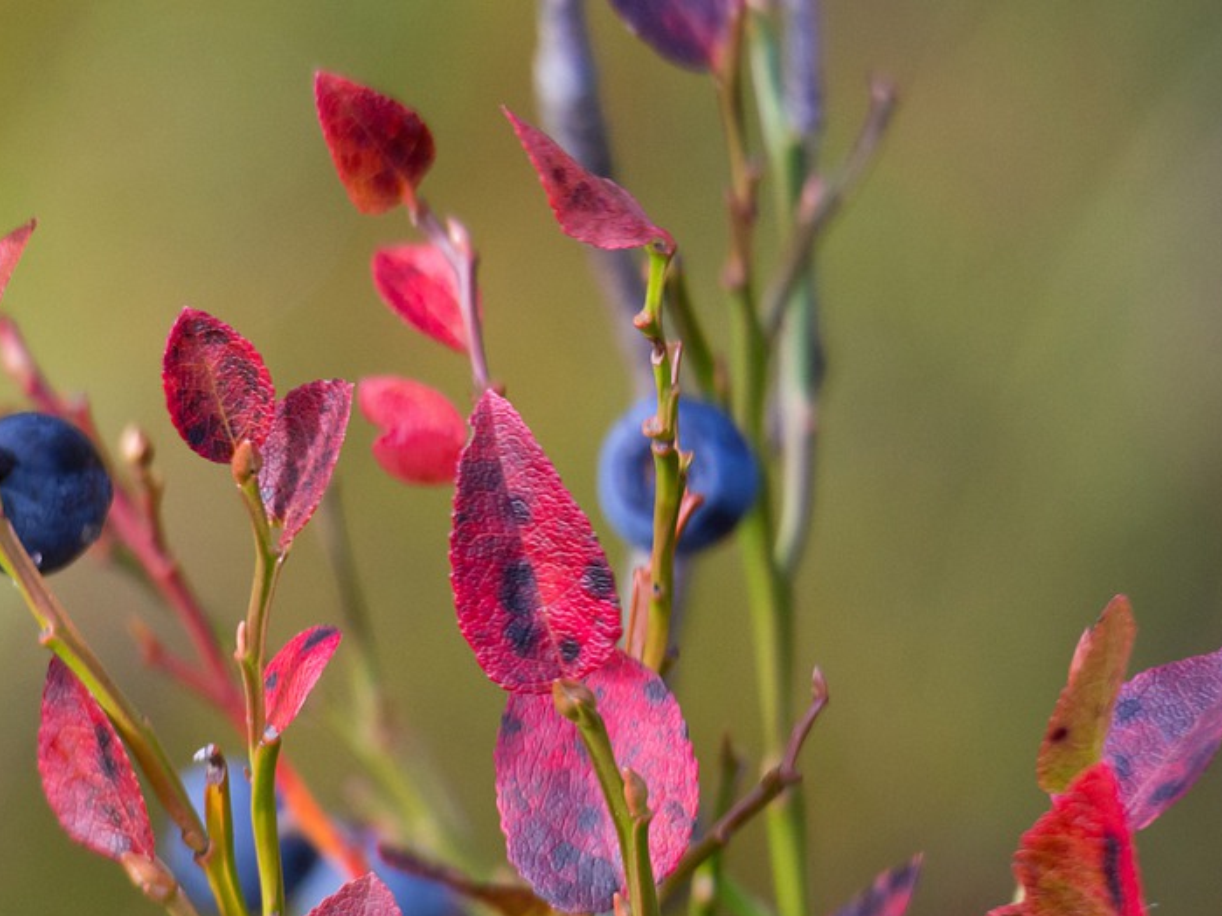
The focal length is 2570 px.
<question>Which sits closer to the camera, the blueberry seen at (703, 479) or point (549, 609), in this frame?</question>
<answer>point (549, 609)</answer>
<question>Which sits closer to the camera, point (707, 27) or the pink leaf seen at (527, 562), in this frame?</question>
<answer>pink leaf seen at (527, 562)</answer>
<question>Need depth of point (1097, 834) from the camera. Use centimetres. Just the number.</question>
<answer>9.6</answer>
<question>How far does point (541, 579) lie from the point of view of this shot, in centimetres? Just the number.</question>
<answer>10.4</answer>
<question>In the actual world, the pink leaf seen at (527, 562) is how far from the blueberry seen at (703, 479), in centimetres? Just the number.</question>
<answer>3.3</answer>
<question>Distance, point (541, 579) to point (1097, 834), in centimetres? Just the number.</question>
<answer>2.4</answer>
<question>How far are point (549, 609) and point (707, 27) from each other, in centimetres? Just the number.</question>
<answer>4.8</answer>
